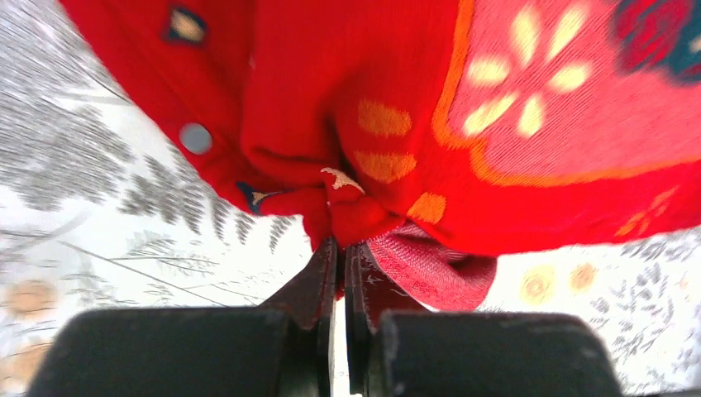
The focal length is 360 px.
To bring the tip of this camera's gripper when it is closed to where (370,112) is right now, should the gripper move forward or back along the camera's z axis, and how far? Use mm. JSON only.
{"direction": "back", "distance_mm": 28}

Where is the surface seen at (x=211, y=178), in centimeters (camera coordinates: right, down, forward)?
(-7.4, -1.3, 18.5)

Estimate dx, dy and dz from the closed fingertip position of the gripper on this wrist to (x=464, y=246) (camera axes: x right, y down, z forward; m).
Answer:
(0.057, 0.003, 0.025)

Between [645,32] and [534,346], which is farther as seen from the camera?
[645,32]

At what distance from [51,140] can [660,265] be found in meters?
0.438

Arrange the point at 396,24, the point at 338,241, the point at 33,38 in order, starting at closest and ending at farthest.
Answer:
the point at 396,24 < the point at 338,241 < the point at 33,38

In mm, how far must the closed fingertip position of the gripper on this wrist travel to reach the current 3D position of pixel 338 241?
18

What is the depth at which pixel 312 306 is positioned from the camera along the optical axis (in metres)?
0.078

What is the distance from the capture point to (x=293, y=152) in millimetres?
146

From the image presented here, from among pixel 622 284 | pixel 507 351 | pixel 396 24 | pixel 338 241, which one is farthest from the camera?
pixel 622 284

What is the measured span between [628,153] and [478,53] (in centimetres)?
8.6

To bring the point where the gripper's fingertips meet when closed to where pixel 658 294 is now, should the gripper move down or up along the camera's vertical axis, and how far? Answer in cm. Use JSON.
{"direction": "down", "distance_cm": 6.1}

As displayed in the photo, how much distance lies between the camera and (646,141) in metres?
0.141

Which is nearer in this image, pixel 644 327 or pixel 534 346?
pixel 534 346

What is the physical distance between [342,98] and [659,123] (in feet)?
0.408

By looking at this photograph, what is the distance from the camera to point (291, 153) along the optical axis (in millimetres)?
146

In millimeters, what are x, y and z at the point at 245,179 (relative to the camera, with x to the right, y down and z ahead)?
(-56, -12, 184)

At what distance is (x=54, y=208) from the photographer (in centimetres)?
17.6

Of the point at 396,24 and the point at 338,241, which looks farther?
the point at 338,241

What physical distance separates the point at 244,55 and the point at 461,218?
12.8cm

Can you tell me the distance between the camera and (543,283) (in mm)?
270

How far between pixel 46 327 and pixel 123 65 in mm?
143

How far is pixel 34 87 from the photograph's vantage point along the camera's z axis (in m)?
0.164

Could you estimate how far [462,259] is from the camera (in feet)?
0.666

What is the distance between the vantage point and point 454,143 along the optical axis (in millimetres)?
125

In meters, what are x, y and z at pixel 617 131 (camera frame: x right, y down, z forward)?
(0.101, -0.027, 0.135)

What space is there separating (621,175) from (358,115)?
0.118 metres
